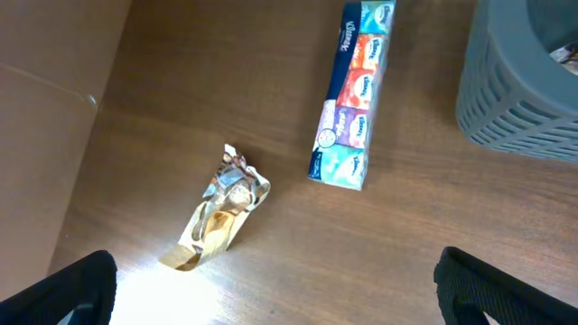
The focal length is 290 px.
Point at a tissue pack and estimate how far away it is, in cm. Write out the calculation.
Position in the image: (352, 95)
Opposite edges: (328, 86), (375, 95)
Size in pixels = √((375 − 328)² + (95 − 86)²) = 48 px
Actual size ≈ 6.5 cm
Depth = focal length × actual size / size in pixels = 290 × 6.5 / 48 = 39.3 cm
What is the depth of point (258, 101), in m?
0.503
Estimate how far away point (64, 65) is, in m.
0.527
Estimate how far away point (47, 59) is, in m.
0.500
